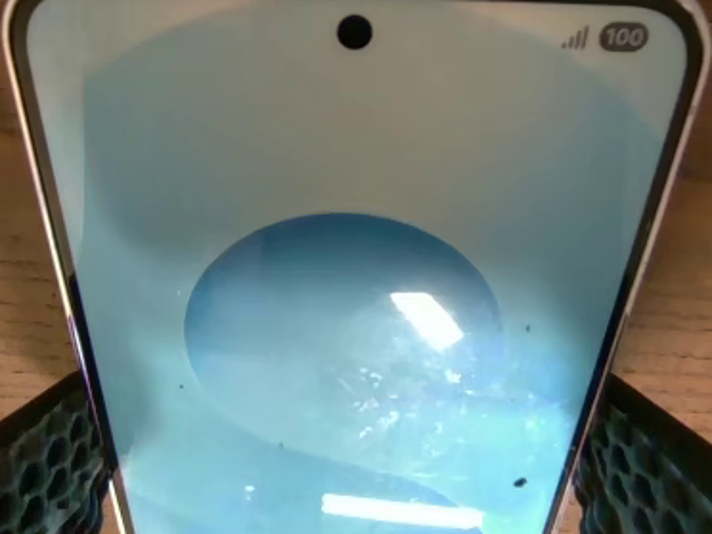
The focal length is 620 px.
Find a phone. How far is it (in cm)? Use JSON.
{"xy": [356, 152], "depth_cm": 6.6}
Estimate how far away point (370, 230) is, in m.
0.070
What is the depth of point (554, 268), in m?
0.072
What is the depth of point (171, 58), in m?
0.062
